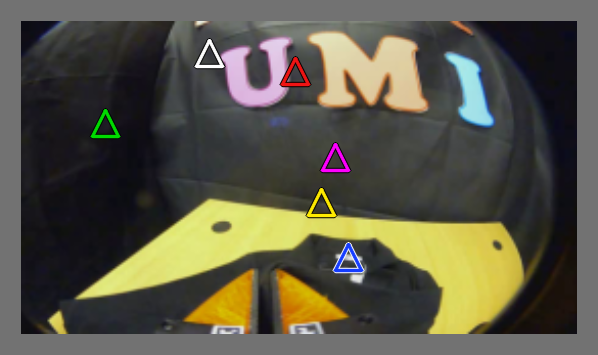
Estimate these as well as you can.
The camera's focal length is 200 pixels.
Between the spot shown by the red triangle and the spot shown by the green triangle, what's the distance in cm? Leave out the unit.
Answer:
80.5
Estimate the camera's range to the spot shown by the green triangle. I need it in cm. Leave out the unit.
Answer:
51.7
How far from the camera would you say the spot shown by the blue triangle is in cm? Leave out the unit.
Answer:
38.4
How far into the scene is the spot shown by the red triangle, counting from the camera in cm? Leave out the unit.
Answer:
59.8
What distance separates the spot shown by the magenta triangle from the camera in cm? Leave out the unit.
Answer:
66.9
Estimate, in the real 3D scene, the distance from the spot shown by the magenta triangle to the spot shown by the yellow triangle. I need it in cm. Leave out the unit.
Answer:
19.8
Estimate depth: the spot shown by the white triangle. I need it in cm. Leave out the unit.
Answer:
64.2
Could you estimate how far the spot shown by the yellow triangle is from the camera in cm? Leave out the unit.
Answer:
74.0
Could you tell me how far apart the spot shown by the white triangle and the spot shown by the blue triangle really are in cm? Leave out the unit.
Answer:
95.8
